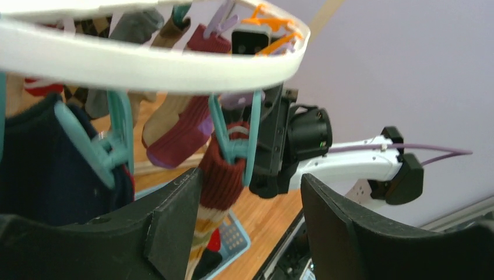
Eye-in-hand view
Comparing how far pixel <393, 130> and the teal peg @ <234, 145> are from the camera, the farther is pixel <393, 130>.
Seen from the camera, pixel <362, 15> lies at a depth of 0.71 m.
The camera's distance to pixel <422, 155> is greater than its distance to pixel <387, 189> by 0.28 m.
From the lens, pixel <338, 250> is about 0.08 m away.
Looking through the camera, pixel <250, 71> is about 0.12 m away.
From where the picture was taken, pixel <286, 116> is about 0.28 m away.
